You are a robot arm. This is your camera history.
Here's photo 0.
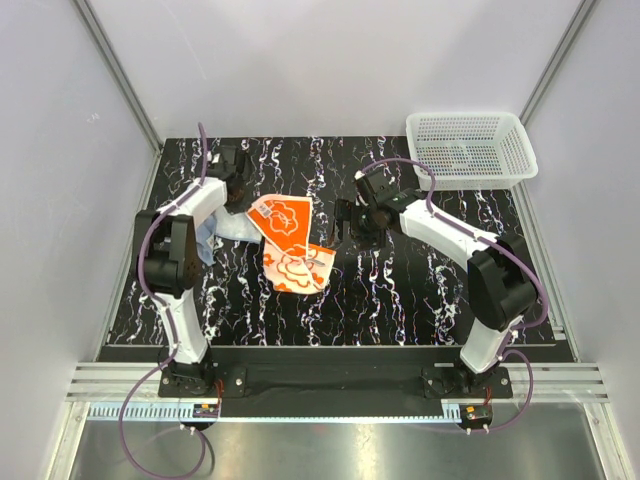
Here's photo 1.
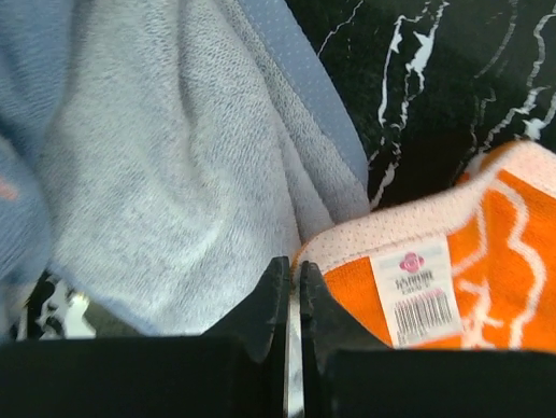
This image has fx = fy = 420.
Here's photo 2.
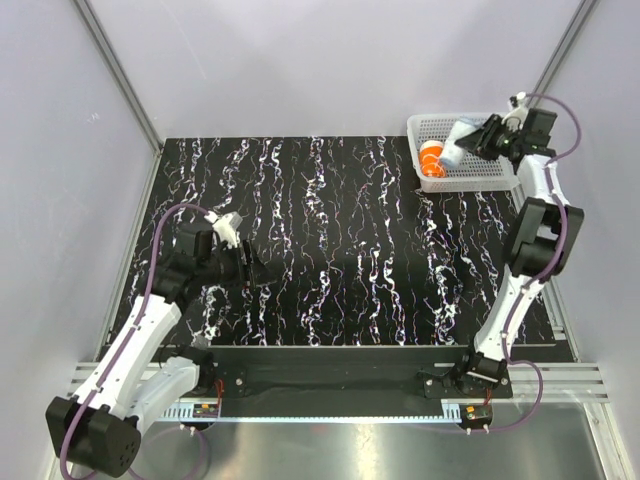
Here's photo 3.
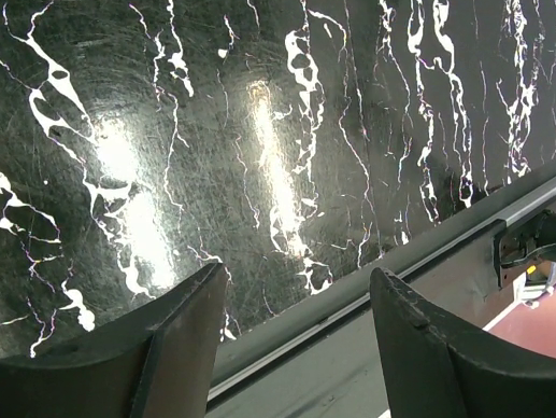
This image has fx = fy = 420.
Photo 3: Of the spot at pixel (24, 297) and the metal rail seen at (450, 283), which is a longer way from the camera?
metal rail seen at (450, 283)
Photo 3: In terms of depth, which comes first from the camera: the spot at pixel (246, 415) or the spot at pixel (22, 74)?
spot at pixel (22, 74)
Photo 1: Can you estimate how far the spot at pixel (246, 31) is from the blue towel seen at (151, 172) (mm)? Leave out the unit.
65
